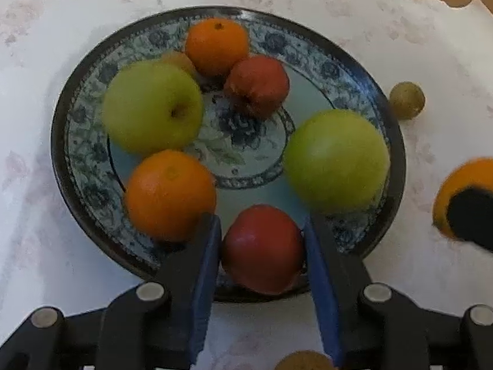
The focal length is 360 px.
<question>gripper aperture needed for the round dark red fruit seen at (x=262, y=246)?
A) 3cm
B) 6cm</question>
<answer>A)</answer>
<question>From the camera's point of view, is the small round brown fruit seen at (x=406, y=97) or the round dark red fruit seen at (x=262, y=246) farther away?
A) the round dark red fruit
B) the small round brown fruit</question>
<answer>B)</answer>
